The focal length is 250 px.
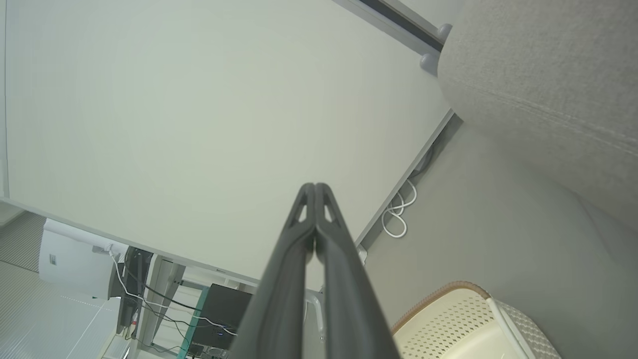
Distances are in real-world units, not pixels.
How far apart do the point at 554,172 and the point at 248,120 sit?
2.147ft

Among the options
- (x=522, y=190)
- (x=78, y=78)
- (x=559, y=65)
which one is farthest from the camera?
(x=78, y=78)

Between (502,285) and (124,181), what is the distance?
1050 millimetres

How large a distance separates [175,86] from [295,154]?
373mm

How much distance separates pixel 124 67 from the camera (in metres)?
0.611

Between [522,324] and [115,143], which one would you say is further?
[115,143]

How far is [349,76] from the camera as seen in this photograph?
66.1 cm

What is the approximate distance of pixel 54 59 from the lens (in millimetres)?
585

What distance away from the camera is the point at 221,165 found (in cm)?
75.9

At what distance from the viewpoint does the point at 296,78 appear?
2.149 ft

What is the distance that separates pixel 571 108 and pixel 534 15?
0.106 m

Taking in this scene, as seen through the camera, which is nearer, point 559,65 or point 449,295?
point 559,65

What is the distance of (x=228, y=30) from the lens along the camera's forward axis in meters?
0.591

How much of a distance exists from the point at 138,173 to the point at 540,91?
3.057ft

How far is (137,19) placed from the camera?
1.849 ft

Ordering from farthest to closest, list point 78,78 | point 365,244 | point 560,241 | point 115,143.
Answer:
point 365,244
point 115,143
point 78,78
point 560,241

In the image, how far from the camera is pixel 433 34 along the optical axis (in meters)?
0.628

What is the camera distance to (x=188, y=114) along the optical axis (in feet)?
2.231

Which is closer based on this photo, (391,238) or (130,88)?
(130,88)

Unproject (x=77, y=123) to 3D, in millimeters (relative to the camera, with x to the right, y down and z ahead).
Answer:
(-681, -153, 667)

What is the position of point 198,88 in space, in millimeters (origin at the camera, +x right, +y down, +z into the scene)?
(-316, -238, 649)

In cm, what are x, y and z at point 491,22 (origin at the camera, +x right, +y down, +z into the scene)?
(20.3, -18.1, 27.3)

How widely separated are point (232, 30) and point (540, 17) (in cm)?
60.2
